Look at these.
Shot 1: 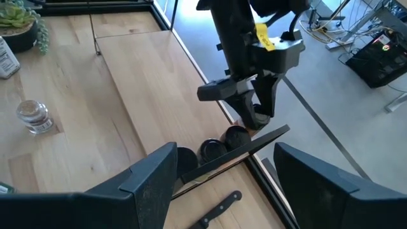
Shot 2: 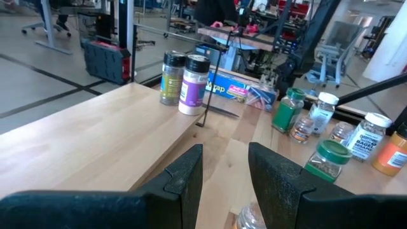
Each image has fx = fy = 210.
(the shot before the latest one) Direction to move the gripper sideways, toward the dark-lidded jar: left.
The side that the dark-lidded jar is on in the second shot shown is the right.
